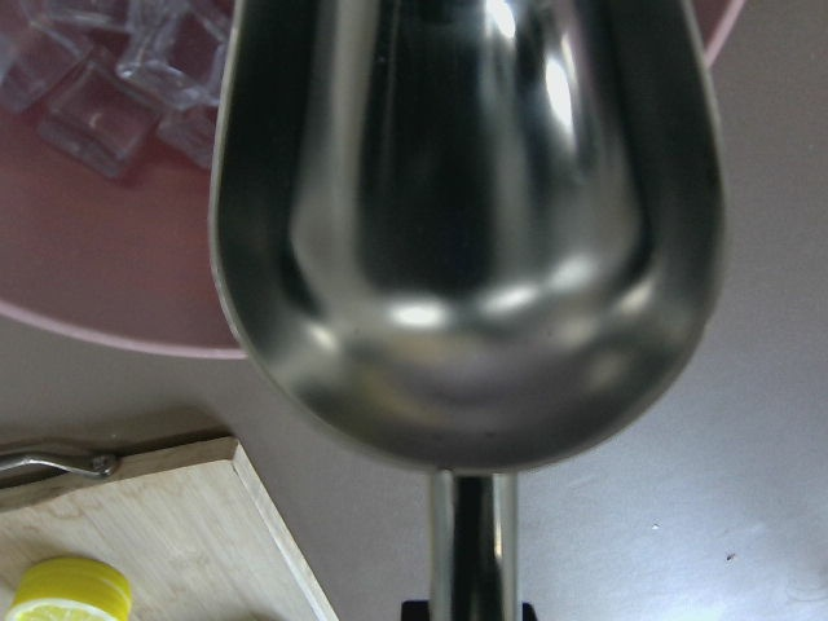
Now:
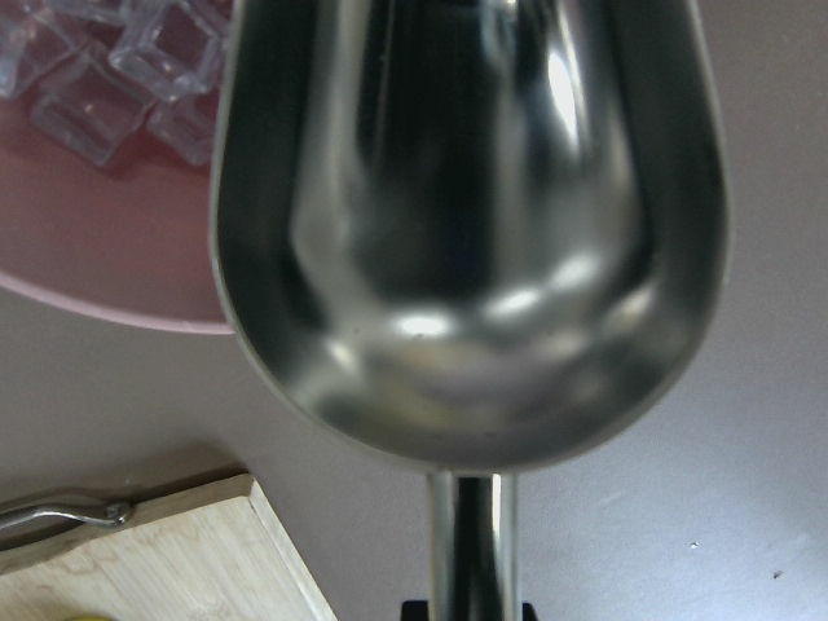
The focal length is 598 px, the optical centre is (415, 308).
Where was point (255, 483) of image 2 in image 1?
[239, 446]
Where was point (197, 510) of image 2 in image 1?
[181, 469]
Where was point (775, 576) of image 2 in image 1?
[728, 557]
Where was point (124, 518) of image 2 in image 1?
[110, 470]
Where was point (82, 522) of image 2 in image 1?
[67, 471]
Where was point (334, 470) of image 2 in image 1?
[317, 438]
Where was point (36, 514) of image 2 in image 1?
[24, 461]
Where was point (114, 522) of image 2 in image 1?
[100, 473]
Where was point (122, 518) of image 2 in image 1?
[107, 470]
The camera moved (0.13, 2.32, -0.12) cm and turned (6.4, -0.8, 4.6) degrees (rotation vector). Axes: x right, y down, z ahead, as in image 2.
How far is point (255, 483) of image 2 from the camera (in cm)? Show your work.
Same point in image 1: (239, 446)
Lens distortion: small
Corrected for the turn = (239, 446) rotated by (-6.4, 0.8, -4.6) degrees = (257, 532)
Disparity in y = 532 - 483 = 49 px
Pixels from centre = 532 - 308 = 224 px
Depth = (focal length * move down - pixels from centre * move ahead) / disparity = (598 * 2.32 - 224 * (-0.12)) / 49 = (1387.36 - (-26.88)) / 49 = 1414.24 / 49 = 28.9 cm
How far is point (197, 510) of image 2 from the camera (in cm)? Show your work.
Same point in image 1: (181, 469)
Lens distortion: small
Corrected for the turn = (181, 469) rotated by (-6.4, 0.8, -4.6) degrees = (198, 561)
Disparity in y = 561 - 510 = 51 px
Pixels from centre = 561 - 308 = 253 px
Depth = (focal length * move down - pixels from centre * move ahead) / disparity = (598 * 2.32 - 253 * (-0.12)) / 51 = (1387.36 - (-30.36)) / 51 = 1417.72 / 51 = 27.8 cm
